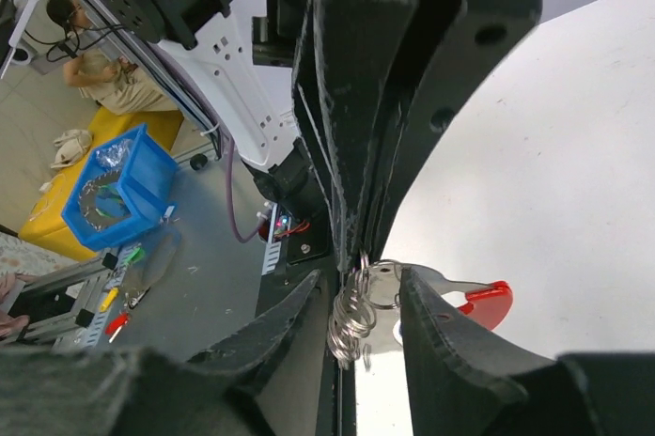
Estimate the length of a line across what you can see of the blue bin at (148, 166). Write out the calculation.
Actual size ≈ 24.2 cm
Edges: (68, 225), (170, 157)
Size in the image = √((170 - 68)² + (225 - 157)²) = 123 px
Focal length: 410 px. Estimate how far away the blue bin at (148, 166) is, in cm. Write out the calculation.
Distance from the camera = focal length × actual size / size in the image = 410 × 24.2 / 123 = 80.7 cm
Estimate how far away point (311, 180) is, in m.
0.628
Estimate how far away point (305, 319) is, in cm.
9.8
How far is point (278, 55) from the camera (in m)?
0.161
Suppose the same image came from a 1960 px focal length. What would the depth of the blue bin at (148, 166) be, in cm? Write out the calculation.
Distance from the camera = focal length × actual size / size in the image = 1960 × 24.2 / 123 = 385.6 cm
